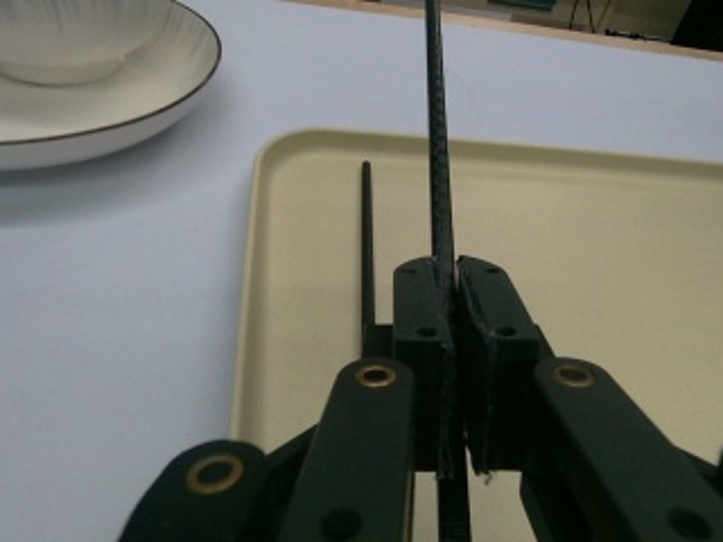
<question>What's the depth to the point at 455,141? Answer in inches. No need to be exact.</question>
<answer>10 in, roughly.</answer>
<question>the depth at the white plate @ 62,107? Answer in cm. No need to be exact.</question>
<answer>Depth: 24 cm.</answer>
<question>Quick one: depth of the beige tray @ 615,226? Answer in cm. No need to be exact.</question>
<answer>Roughly 24 cm.</answer>
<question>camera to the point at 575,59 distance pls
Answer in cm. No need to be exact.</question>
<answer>The point at 575,59 sits about 41 cm away.</answer>
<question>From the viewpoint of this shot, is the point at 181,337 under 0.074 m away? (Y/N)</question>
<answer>N</answer>
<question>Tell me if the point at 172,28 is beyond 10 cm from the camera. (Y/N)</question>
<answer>Y</answer>
